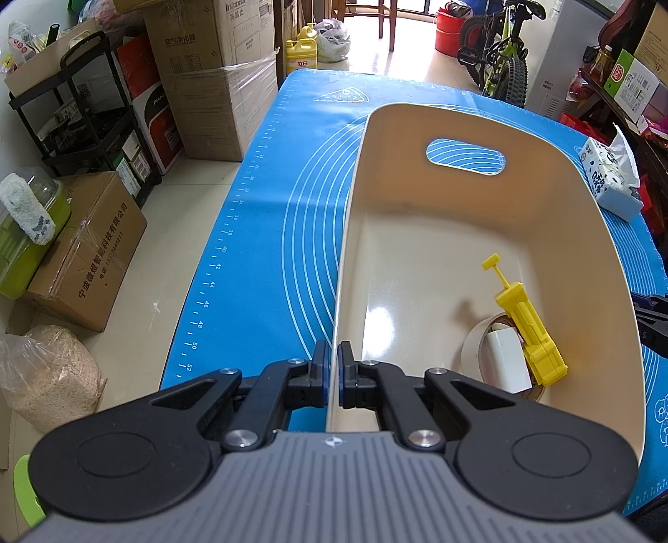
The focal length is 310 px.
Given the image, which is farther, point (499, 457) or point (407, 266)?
point (407, 266)

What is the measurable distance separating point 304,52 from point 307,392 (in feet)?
4.80

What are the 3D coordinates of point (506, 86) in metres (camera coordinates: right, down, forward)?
(0.400, -0.437, 0.549)

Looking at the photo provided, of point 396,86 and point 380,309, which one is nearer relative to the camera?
point 380,309

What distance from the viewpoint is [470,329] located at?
248 millimetres

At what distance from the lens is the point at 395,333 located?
247 mm

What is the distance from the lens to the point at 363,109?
1.361 ft

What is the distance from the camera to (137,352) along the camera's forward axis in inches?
25.82

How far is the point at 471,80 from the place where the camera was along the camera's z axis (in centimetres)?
148.0

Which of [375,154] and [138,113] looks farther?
[138,113]

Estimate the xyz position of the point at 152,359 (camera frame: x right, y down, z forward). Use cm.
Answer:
(-44.9, 21.1, 65.1)

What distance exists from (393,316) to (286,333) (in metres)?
0.09

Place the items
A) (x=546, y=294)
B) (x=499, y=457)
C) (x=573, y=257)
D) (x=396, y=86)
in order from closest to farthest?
(x=499, y=457) < (x=573, y=257) < (x=546, y=294) < (x=396, y=86)

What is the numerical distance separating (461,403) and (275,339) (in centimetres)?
19.4

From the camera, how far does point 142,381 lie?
0.62 metres

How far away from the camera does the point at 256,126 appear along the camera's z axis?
1.00m

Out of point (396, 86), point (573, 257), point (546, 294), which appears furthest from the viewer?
point (396, 86)

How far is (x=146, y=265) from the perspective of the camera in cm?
78.3

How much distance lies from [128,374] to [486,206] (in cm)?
81.7

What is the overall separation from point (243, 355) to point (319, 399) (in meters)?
0.16

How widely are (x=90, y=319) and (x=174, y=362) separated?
0.63 meters

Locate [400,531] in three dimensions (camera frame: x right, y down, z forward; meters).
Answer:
(0.010, 0.037, 0.033)

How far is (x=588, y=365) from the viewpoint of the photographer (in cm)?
17.2
